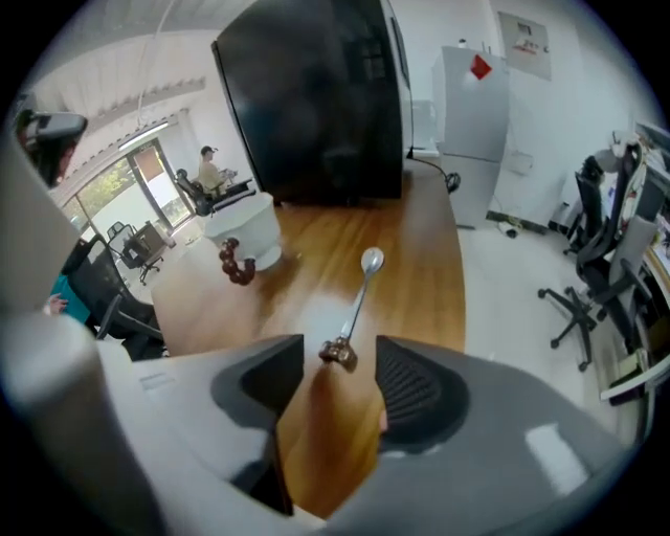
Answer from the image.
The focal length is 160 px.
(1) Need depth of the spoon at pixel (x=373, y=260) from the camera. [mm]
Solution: Its depth is about 178 millimeters.
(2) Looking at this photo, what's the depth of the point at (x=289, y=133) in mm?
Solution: It's about 243 millimeters away.
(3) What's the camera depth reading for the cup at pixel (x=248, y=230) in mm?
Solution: I'd say 162 millimeters.
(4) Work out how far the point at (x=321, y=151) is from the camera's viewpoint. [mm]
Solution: 250 millimeters from the camera.
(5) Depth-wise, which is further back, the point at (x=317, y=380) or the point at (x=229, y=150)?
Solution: That would be the point at (x=229, y=150).
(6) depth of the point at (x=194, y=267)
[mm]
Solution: About 268 millimeters from the camera.
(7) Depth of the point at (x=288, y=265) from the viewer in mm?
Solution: 217 millimeters, roughly.
